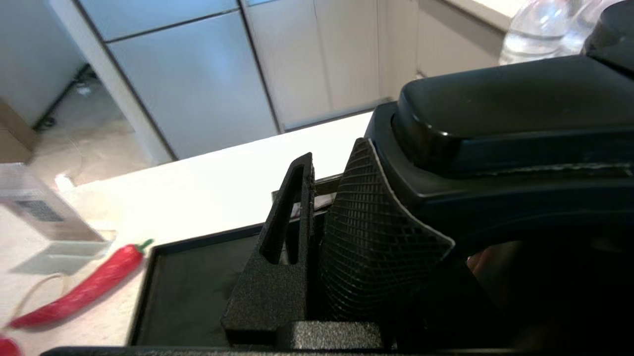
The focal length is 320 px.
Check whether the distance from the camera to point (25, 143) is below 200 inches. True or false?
True.

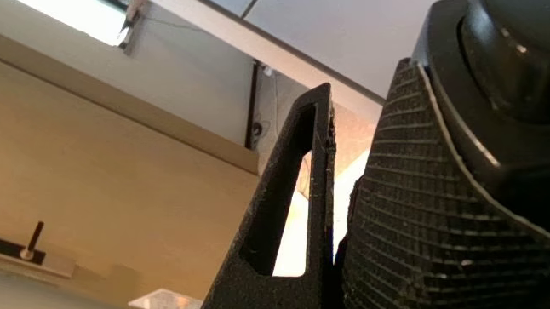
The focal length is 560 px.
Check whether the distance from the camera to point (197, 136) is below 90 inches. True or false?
False.

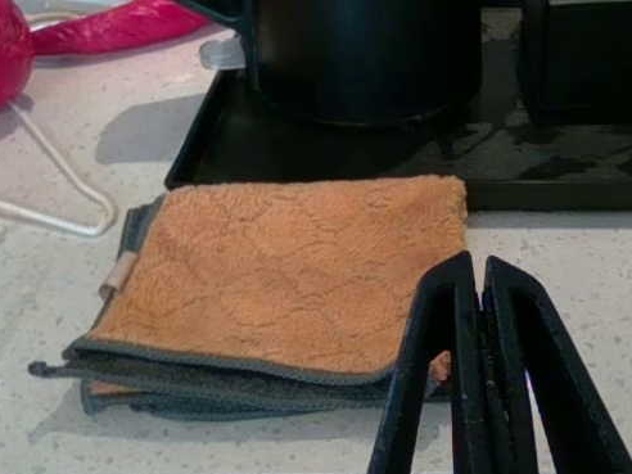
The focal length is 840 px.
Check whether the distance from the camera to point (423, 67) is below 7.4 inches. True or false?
False.

